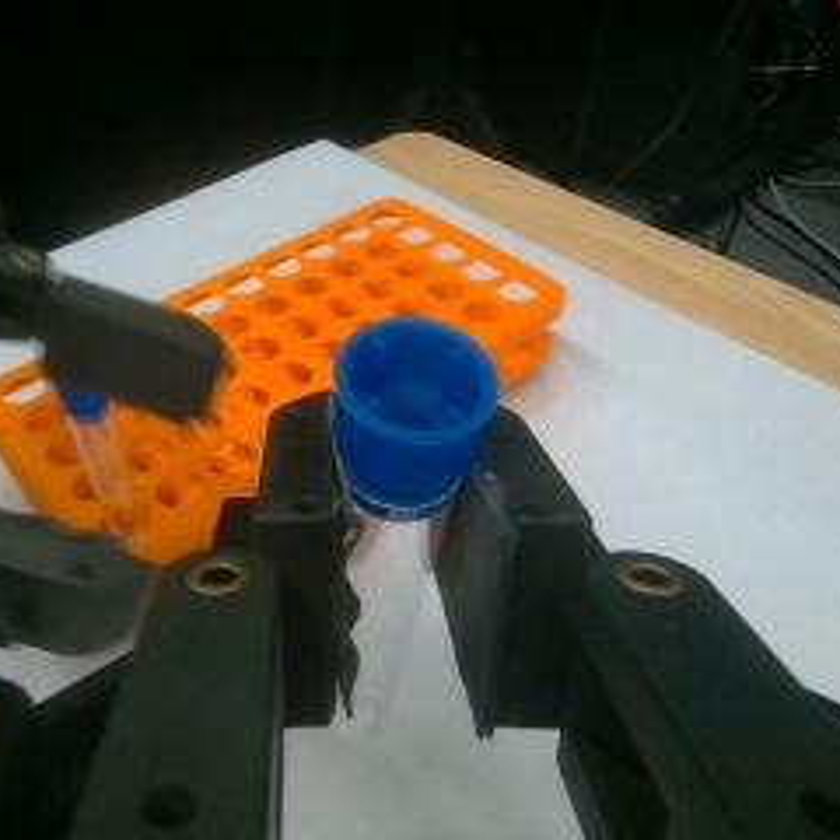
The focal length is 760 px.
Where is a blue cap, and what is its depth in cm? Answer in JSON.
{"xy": [418, 407], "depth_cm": 8.4}
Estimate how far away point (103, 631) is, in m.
0.12
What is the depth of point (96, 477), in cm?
25.1
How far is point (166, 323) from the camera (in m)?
0.17
